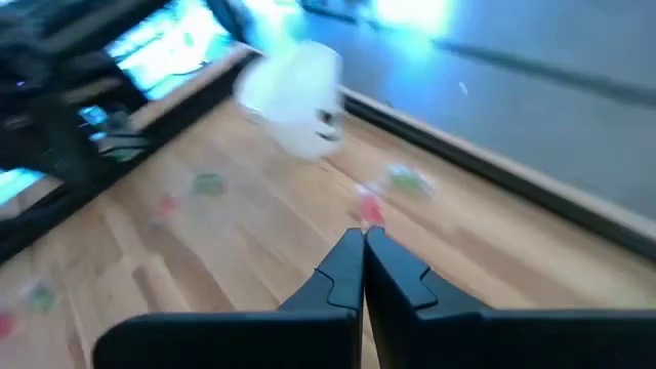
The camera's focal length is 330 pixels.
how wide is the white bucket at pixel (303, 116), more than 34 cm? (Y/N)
N
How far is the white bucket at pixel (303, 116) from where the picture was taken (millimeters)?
439
